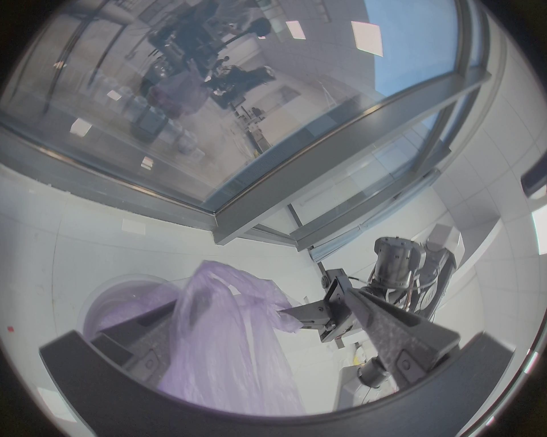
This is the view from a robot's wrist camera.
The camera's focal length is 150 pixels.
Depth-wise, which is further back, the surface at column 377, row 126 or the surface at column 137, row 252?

surface at column 377, row 126

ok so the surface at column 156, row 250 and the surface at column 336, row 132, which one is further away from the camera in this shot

surface at column 336, row 132

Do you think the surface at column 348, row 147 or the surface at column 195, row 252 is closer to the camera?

surface at column 348, row 147

